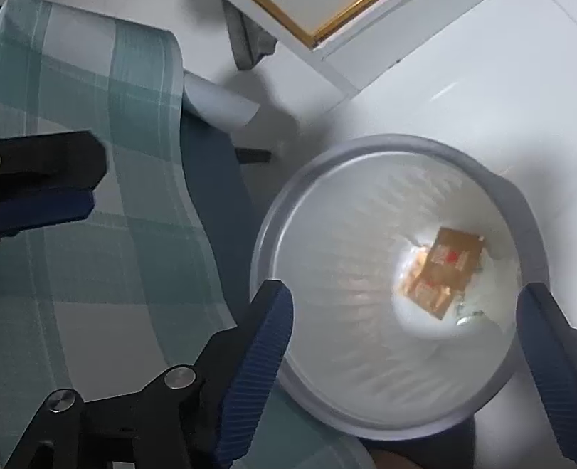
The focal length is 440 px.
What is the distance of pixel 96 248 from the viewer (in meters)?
0.287

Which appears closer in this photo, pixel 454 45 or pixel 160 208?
pixel 160 208

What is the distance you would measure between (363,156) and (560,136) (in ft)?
0.898

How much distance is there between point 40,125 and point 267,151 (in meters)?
0.398

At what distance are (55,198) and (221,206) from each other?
334 mm

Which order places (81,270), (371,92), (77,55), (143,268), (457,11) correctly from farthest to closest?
(371,92), (457,11), (77,55), (143,268), (81,270)

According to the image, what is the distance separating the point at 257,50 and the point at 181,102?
0.306 metres

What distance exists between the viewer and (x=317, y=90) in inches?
24.31

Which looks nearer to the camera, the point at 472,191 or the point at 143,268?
the point at 472,191

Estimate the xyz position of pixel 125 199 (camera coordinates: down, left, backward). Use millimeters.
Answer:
(-23, 131, -333)

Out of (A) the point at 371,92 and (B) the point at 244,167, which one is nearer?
(A) the point at 371,92

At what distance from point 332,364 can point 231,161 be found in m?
0.270

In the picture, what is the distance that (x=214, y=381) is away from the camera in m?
0.084

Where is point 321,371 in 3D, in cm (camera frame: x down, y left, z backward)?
(10.6, -2.2, -33.1)

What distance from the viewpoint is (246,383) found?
8.9 centimetres

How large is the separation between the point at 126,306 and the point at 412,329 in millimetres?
288

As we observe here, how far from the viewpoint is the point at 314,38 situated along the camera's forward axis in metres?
0.465

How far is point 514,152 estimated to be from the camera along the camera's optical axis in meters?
0.441

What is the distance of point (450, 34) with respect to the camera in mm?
501

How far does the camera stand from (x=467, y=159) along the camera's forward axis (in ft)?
0.830

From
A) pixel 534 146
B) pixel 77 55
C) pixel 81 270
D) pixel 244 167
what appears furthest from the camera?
pixel 244 167

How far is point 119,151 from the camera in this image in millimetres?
351

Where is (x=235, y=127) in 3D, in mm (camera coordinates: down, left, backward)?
(-121, 64, -500)
